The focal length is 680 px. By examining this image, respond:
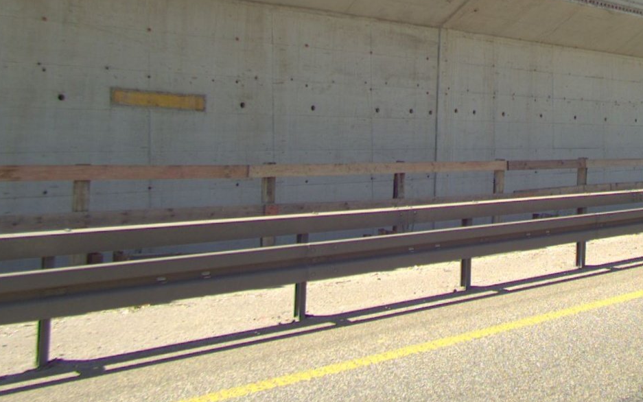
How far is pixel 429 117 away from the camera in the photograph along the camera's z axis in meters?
11.6

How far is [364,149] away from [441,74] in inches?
81.3

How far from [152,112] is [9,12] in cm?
191

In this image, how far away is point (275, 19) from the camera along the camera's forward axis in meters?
10.0

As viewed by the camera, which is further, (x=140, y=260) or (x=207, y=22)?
(x=207, y=22)

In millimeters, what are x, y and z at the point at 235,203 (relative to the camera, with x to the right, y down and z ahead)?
(-1162, 16, 9912)

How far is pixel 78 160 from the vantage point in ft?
29.1

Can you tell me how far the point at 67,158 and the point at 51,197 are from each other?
1.59ft

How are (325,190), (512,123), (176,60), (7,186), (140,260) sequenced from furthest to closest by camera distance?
1. (512,123)
2. (325,190)
3. (176,60)
4. (7,186)
5. (140,260)

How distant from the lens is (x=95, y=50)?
8850 mm

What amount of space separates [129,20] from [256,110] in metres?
2.04

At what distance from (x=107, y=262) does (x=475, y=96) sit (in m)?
7.21

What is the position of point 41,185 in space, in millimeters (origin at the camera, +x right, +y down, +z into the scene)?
(-3229, -200, 8662)

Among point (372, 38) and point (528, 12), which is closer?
point (372, 38)

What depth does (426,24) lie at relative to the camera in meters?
11.5

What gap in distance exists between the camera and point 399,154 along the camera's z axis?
11304mm

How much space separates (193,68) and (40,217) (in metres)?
3.15

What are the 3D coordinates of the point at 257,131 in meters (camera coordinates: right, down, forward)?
(-0.89, -0.97, 10.02)

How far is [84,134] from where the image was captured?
886 cm

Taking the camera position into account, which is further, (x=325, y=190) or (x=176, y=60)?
(x=325, y=190)

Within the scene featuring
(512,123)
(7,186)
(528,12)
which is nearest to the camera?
(7,186)

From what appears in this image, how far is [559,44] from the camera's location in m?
13.3

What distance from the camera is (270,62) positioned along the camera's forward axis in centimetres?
1006
